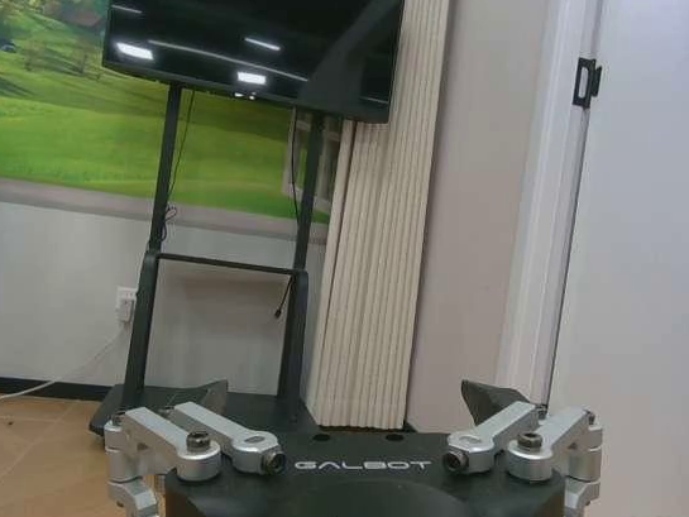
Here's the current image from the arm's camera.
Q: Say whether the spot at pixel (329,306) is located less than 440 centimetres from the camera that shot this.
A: Yes.
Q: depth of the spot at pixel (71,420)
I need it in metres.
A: I'd estimate 1.558 metres.
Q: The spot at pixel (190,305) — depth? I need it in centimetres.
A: That's 185.2 centimetres.
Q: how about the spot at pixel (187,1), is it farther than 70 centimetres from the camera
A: Yes.
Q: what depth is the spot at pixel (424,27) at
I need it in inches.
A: Approximately 75.2 inches.
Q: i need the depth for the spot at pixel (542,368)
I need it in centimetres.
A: 130.2 centimetres.
